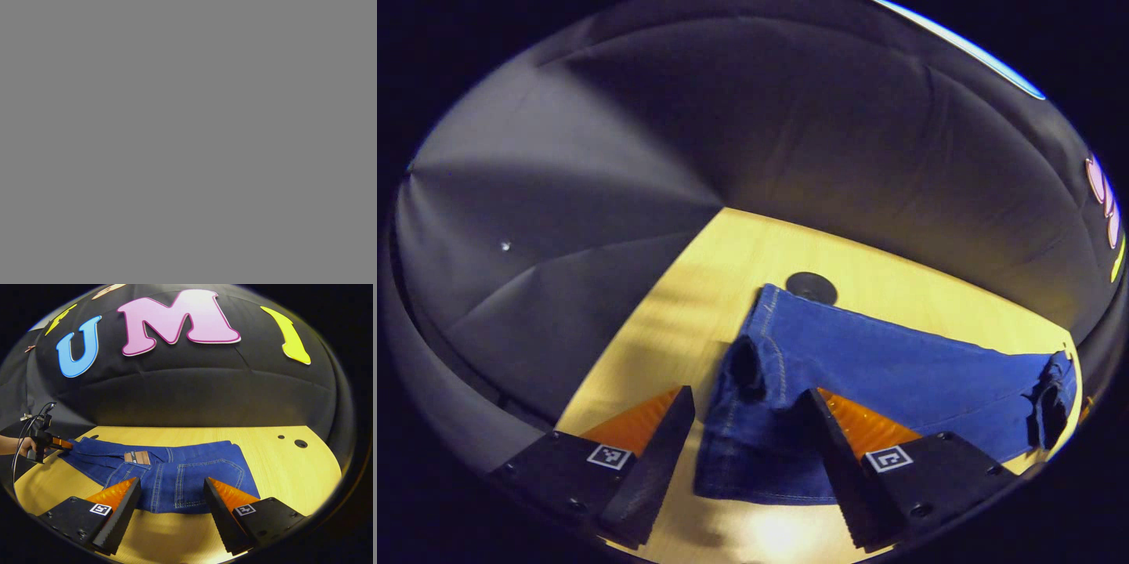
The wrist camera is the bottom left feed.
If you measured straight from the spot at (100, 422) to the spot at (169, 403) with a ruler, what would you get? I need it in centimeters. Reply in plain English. The real-world distance between the spot at (100, 422) and the spot at (169, 403) is approximately 40.0 cm.
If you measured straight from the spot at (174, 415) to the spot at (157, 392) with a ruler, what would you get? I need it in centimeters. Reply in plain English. The real-world distance between the spot at (174, 415) and the spot at (157, 392) is approximately 11.1 cm.
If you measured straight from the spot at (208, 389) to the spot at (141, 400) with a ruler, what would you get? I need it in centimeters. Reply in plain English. The real-world distance between the spot at (208, 389) and the spot at (141, 400) is approximately 23.4 cm.
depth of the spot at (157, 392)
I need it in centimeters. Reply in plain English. From where the picture was taken, the spot at (157, 392) is about 39.1 cm away.
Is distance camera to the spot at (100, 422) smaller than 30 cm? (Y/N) N
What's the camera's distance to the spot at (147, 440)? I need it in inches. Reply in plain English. The camera is separated from the spot at (147, 440) by 16.9 in.
